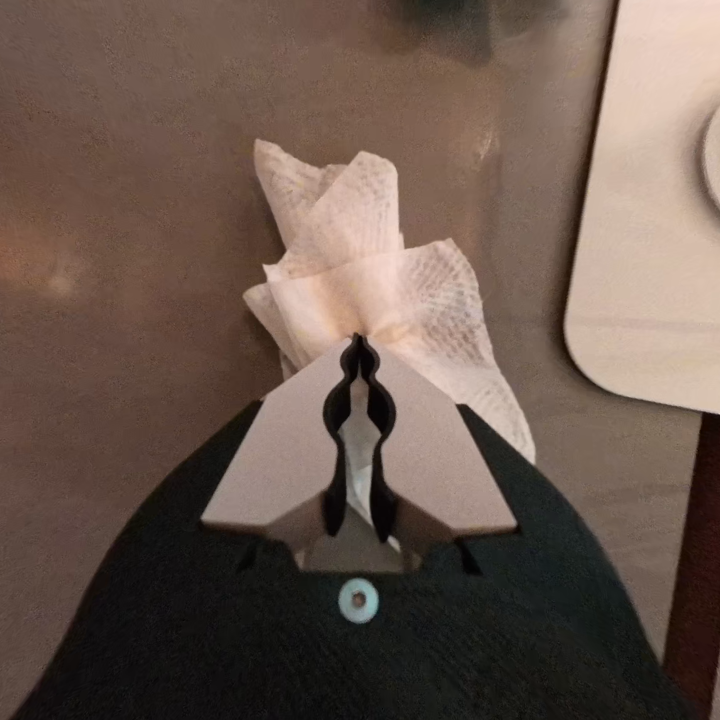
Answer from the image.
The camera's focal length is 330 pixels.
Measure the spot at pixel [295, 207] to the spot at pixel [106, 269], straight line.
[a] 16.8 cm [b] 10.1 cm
b
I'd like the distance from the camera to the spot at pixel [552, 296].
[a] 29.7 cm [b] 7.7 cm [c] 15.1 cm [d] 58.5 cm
c
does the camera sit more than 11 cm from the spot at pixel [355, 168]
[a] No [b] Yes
b
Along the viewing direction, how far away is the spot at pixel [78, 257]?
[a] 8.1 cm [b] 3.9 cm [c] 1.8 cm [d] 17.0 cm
d
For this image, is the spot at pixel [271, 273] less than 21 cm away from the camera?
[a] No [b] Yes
b
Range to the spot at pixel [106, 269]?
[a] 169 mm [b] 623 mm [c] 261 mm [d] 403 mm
a
